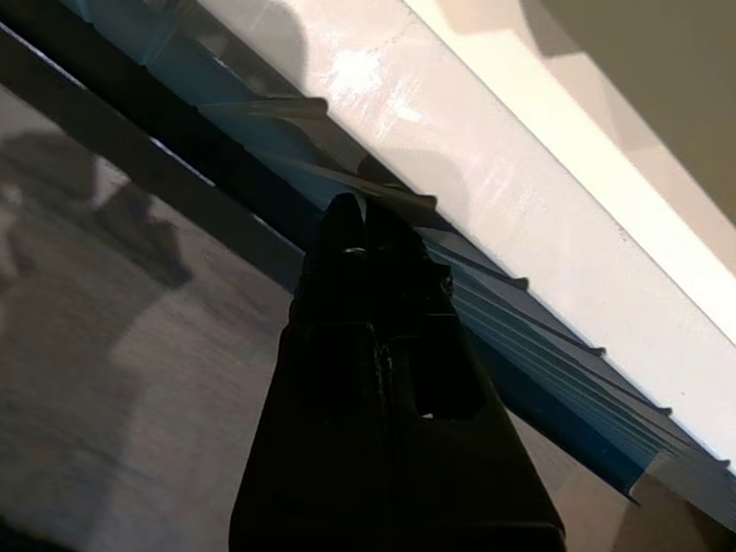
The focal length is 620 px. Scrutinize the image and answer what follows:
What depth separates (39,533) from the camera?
1.657ft

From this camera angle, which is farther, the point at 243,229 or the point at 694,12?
the point at 243,229

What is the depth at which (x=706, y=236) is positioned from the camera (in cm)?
28.7

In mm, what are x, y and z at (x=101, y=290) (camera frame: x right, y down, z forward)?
(-216, 12, 480)

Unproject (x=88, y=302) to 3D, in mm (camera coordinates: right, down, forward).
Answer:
(-226, 22, 479)

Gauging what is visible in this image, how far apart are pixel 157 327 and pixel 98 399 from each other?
0.257 feet

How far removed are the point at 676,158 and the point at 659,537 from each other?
0.701m

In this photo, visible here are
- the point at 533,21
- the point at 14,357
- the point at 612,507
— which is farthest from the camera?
the point at 612,507

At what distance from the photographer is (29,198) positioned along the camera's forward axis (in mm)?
443

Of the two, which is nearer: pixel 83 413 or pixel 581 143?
pixel 581 143

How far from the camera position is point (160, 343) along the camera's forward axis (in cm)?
51.0

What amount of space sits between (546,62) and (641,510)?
2.352 feet

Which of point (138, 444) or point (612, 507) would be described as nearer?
point (138, 444)

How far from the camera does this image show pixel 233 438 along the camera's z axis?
560 mm

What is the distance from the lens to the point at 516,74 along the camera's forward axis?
0.235 m

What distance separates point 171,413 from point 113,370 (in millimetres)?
65

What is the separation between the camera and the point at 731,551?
860mm

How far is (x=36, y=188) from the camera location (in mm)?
444

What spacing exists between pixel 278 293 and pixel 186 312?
0.268 ft

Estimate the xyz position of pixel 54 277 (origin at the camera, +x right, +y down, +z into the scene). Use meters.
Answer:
(-0.247, 0.002, 0.464)

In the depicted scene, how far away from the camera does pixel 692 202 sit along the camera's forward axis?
0.279m

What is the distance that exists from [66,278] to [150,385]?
11.5cm

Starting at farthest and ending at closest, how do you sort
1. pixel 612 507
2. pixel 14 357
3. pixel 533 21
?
pixel 612 507, pixel 14 357, pixel 533 21
